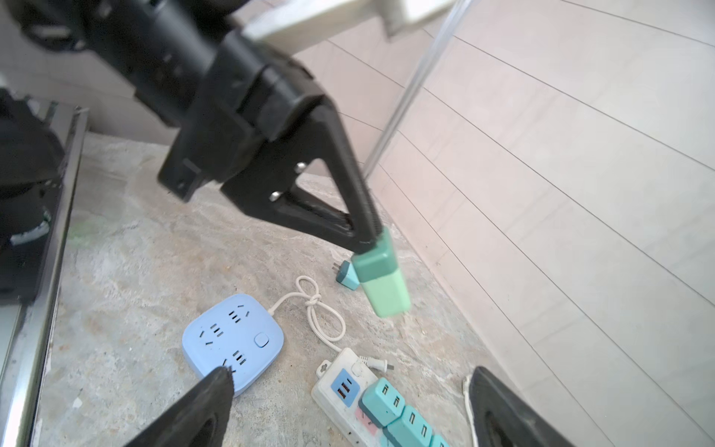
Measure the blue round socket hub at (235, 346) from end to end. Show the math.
Real size ≈ 10.0 cm
Opposite edges: (202, 314), (262, 373)
Size in the image = √((262 - 202)² + (373 - 314)²) = 84 px
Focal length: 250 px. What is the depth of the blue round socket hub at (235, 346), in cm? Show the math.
Distance from the camera = focal length · real size / size in the image = 250 · 10.0 / 84 = 29.8 cm
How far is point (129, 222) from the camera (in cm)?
38.5
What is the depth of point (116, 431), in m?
0.234
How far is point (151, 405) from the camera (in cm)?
25.8
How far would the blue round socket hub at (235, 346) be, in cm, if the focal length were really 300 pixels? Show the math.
Distance from the camera = focal length · real size / size in the image = 300 · 10.0 / 84 = 35.7 cm
